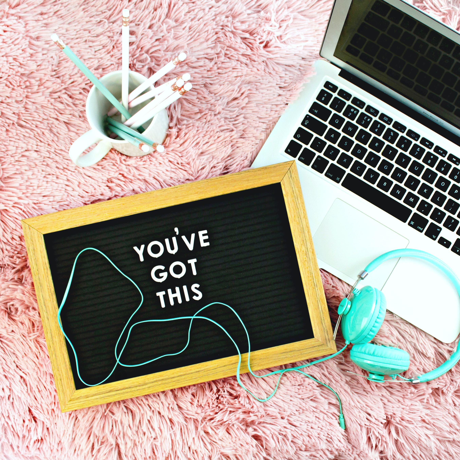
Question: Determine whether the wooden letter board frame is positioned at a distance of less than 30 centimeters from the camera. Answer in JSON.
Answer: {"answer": false}

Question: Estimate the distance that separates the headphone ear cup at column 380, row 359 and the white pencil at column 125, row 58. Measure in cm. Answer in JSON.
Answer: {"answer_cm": 44.6}

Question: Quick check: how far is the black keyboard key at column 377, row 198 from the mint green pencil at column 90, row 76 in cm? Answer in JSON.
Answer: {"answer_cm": 37.4}

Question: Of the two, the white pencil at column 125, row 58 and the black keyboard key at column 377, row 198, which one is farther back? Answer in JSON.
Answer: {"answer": "black keyboard key"}

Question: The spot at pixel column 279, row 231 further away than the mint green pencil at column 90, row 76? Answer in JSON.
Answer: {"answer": true}

